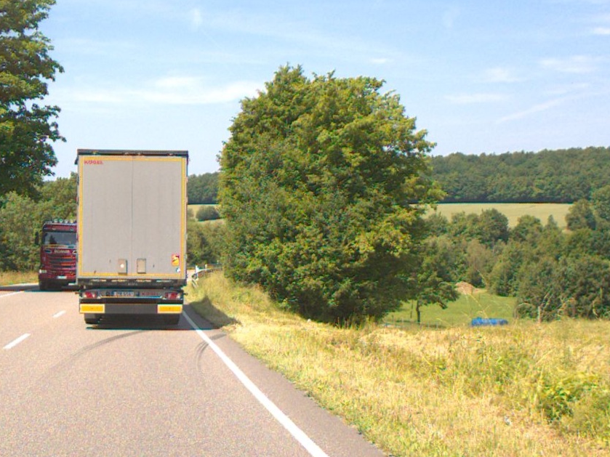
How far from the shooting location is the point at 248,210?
183 feet

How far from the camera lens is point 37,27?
6278 centimetres

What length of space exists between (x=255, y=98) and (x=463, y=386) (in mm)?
46724

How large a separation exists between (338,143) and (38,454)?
148ft

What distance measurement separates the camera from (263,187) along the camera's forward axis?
55.6 m

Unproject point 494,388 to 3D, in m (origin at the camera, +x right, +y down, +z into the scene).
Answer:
(2.14, 1.74, 13.65)

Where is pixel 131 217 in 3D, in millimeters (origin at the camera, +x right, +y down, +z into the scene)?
(-3839, -243, 25815)

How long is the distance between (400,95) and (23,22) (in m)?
19.1

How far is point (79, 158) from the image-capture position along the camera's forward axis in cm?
2566

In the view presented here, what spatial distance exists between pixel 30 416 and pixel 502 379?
5.51 metres

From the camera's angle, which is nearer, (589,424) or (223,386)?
(589,424)

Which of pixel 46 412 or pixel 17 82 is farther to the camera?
pixel 17 82

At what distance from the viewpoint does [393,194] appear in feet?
181

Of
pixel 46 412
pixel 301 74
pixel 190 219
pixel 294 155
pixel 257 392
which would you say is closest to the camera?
pixel 46 412

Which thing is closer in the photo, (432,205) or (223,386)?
(223,386)

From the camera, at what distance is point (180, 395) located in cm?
1351

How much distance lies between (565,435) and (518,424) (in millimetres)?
552

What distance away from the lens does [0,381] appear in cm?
1440

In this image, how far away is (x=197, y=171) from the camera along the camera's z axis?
86.1 ft

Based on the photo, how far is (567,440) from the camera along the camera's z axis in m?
10.7

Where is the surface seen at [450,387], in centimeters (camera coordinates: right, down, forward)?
(171, 180, 1421)

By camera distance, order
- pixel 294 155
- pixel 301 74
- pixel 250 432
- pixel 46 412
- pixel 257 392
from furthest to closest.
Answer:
pixel 301 74 > pixel 294 155 > pixel 257 392 > pixel 46 412 > pixel 250 432

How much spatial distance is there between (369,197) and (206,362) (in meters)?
35.5
